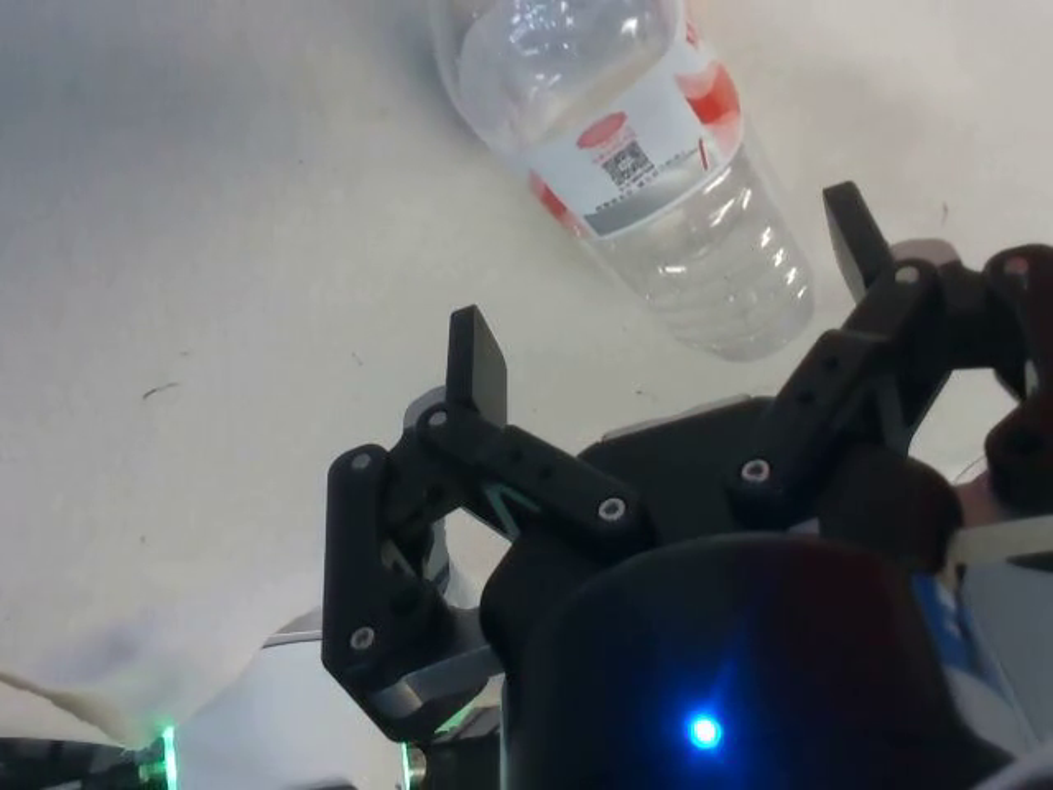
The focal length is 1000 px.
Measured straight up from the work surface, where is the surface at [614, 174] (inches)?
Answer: around 2.4 inches
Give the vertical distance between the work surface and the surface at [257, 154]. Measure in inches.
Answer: around 0.0 inches
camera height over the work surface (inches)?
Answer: around 9.8 inches
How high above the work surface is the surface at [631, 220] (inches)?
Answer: around 2.3 inches
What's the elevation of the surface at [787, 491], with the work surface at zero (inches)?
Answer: around 7.8 inches
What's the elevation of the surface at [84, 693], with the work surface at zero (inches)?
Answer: around 0.6 inches
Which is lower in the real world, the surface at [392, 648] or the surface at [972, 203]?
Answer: the surface at [972, 203]
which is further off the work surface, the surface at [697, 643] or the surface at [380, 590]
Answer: the surface at [697, 643]
